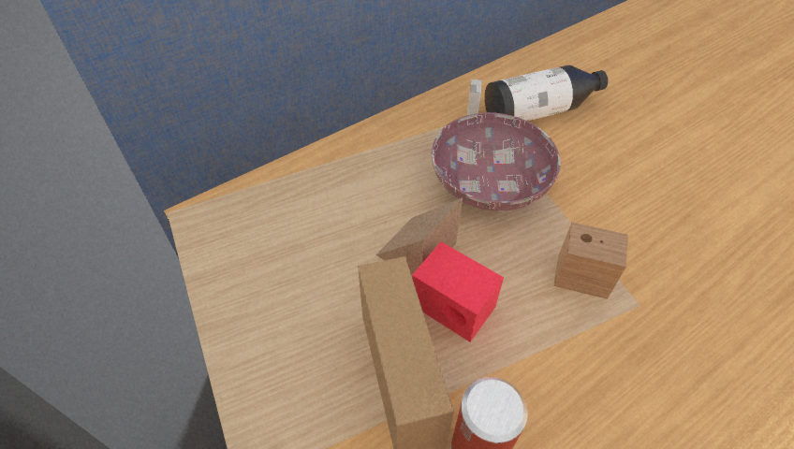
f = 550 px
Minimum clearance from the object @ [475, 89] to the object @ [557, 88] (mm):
10
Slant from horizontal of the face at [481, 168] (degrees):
0
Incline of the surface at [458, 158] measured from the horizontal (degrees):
35
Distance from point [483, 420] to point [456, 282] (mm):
186
